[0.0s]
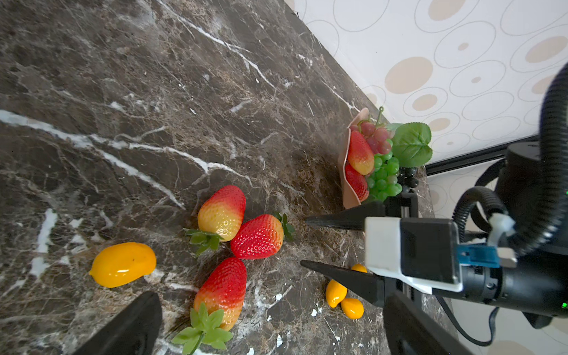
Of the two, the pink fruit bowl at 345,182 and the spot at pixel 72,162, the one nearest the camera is the spot at pixel 72,162.
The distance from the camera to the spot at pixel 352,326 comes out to 13.5 in.
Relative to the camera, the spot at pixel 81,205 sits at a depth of 6.2 in.
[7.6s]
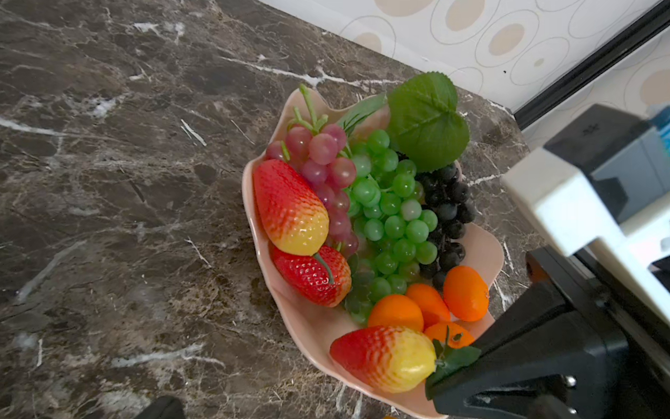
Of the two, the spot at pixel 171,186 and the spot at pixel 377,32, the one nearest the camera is the spot at pixel 171,186.
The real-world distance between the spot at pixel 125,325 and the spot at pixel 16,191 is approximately 3.7 in.
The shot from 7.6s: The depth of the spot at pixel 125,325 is 8.4 in.
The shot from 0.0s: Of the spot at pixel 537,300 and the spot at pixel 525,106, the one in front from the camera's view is the spot at pixel 537,300.
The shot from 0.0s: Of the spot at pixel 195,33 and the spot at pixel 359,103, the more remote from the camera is the spot at pixel 359,103.
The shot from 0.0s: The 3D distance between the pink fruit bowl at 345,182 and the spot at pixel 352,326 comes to 7.8 in.
